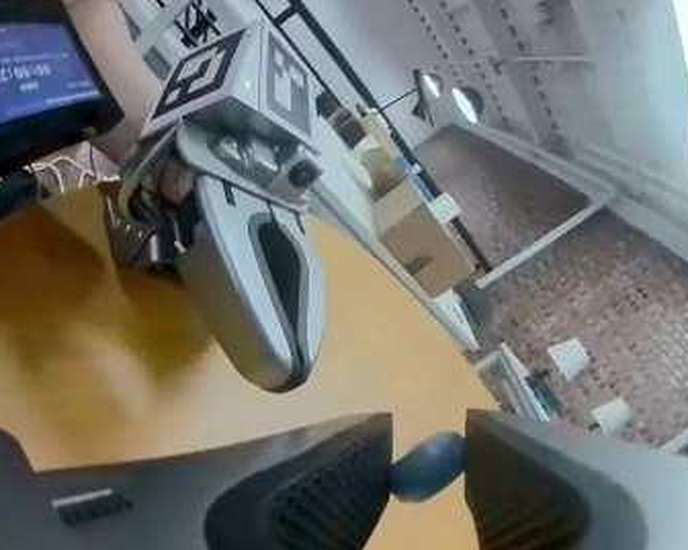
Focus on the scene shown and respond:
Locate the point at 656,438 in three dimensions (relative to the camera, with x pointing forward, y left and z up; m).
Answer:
(1.126, -1.778, -1.068)

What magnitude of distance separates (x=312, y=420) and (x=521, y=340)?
8.312 feet

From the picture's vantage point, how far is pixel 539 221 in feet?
9.243

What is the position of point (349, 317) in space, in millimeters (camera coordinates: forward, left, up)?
(407, -6, -56)

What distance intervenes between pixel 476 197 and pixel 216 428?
4.303m

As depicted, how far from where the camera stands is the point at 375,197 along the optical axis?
95.4 centimetres

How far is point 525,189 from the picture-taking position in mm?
3265

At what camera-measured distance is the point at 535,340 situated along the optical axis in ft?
7.071

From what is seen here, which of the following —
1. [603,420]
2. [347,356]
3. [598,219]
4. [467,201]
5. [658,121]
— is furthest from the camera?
[467,201]

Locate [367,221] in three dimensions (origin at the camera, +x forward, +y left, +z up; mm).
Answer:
(696, -51, 121)

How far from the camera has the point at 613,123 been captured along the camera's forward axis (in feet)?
5.651

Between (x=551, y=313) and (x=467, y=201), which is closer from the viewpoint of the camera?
(x=551, y=313)

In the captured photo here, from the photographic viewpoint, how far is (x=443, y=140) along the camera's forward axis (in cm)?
519.7

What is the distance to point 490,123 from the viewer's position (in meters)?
4.256

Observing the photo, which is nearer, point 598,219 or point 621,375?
point 621,375

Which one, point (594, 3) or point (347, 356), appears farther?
point (594, 3)

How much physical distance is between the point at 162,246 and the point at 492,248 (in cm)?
341.5

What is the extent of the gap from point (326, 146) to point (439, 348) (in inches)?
23.21

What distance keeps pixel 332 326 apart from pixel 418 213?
0.378 metres

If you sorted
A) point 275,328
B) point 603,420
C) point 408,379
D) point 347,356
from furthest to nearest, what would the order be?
point 603,420, point 408,379, point 347,356, point 275,328

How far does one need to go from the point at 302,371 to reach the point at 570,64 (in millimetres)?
3617

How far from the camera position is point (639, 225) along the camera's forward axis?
187.5 centimetres

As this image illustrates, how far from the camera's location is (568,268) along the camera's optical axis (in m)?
2.275
